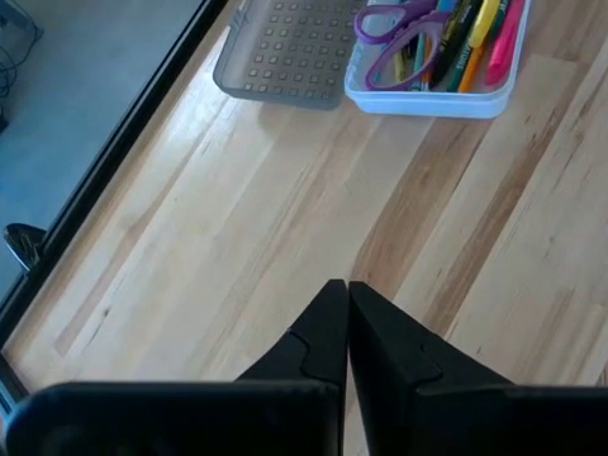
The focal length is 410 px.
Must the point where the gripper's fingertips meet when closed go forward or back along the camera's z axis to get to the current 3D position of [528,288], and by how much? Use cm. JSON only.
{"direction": "forward", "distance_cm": 16.1}

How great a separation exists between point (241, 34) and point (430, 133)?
0.796ft

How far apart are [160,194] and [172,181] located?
0.064ft

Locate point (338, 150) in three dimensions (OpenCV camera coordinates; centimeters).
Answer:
(3.1, -7.0, 37.0)

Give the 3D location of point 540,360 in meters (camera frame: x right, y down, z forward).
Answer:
(0.149, 0.084, 0.253)

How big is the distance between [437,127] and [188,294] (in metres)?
0.267

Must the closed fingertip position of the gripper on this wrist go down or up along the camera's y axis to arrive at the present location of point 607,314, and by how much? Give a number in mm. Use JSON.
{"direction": "down", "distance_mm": 34}

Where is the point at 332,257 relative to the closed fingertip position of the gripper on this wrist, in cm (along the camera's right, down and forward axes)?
(1.1, 0.4, 22.8)

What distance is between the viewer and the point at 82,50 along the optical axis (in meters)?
2.273

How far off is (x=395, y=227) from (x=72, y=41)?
2.682m

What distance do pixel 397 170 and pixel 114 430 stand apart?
0.325m

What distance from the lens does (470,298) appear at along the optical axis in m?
0.283

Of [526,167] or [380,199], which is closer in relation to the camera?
[526,167]

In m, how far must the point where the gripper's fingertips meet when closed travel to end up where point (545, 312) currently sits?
0.212

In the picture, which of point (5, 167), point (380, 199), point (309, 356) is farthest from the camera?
point (5, 167)

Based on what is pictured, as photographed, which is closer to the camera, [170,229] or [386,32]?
[386,32]

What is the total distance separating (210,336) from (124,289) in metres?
0.121

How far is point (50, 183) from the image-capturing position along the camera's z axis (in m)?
1.985

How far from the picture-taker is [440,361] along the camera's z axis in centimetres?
6.4

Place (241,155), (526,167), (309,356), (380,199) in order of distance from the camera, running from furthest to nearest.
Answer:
(241,155) > (380,199) > (526,167) > (309,356)

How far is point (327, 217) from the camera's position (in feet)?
1.155

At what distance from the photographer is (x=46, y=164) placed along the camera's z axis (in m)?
2.050

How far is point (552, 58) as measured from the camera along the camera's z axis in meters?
0.316

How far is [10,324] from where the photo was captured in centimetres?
46.5

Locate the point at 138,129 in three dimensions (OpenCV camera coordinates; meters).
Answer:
(-0.196, -0.116, 0.490)

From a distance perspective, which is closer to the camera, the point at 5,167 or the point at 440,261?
the point at 440,261

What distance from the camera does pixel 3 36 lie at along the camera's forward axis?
2.426 m
